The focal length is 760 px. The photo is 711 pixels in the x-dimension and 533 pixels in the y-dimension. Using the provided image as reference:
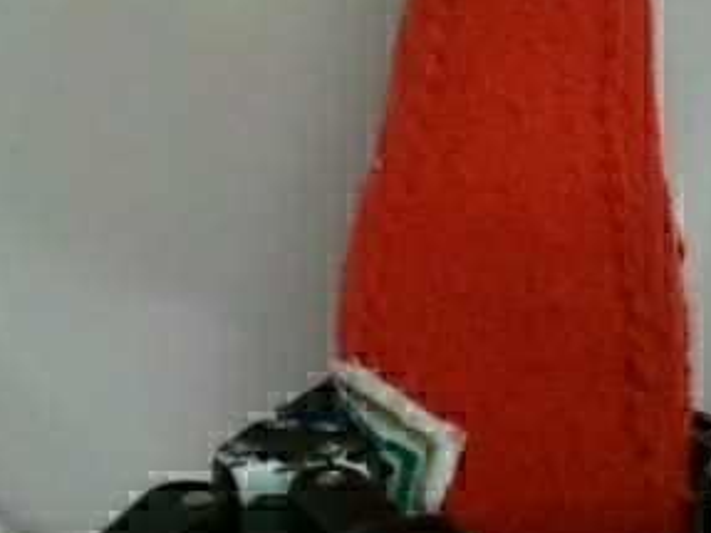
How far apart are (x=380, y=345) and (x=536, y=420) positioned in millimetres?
34

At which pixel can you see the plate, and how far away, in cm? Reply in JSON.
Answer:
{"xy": [65, 224], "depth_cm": 18.7}

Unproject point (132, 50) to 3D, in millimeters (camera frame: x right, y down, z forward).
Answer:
(-55, -53, 187)

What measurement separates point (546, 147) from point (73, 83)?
114mm

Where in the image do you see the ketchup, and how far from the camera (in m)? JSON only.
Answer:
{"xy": [523, 261], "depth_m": 0.162}

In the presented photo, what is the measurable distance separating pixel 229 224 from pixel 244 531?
0.101 m

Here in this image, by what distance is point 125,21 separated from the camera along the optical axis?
187 millimetres

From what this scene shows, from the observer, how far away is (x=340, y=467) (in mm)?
112

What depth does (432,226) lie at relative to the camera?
165 mm

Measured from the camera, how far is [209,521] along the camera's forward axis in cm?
9.6

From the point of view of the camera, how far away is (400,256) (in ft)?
0.536

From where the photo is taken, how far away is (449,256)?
16.3 cm

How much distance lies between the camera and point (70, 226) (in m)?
0.187

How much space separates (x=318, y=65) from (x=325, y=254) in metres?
0.047

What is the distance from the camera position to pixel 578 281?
160 millimetres

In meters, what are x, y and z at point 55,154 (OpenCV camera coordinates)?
(-0.074, -0.028, 0.187)
